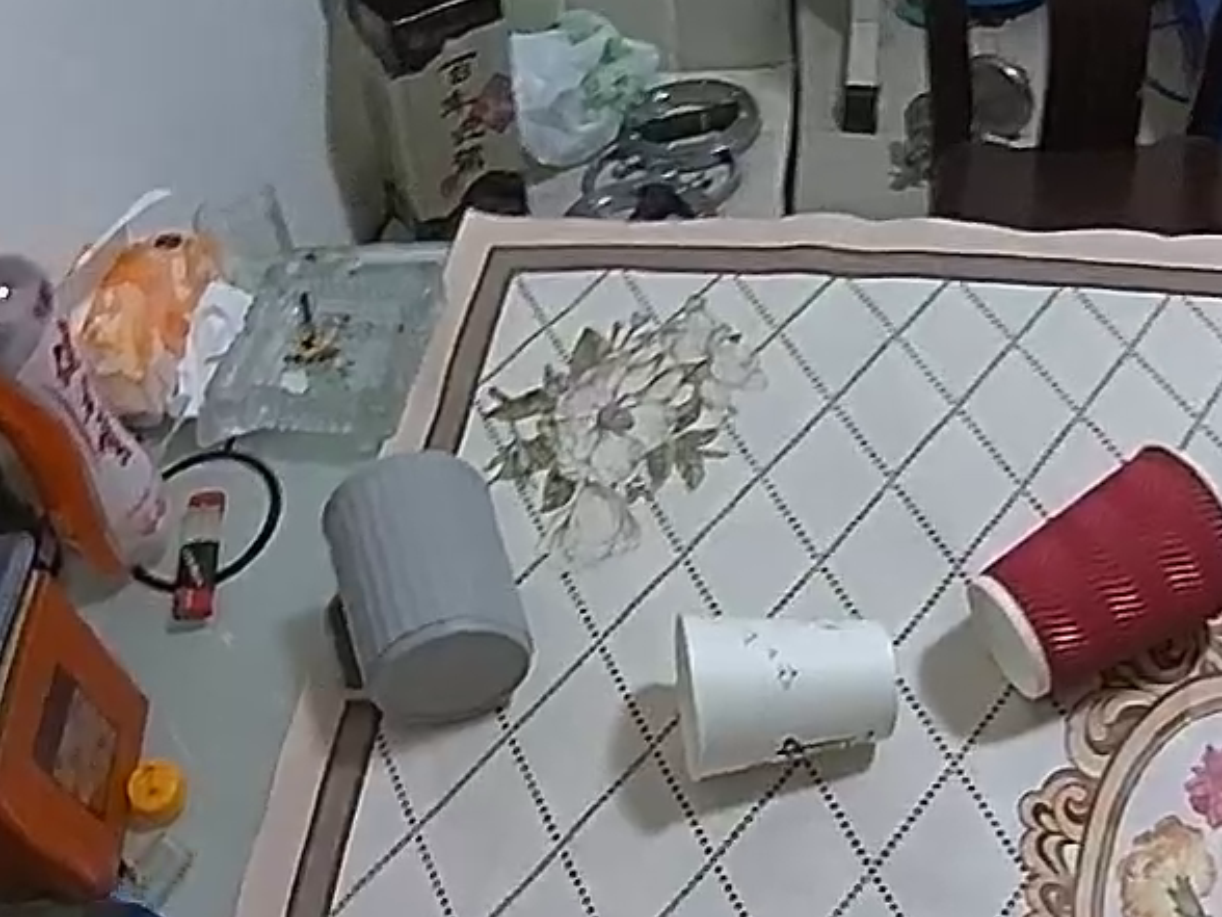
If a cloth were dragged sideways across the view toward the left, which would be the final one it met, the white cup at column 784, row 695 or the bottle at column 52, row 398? the bottle
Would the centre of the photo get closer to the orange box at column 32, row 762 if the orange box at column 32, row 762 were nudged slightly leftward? no
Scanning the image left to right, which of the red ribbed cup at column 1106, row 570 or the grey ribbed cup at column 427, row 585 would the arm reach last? the red ribbed cup
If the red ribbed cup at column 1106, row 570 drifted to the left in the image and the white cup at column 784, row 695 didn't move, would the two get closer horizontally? yes
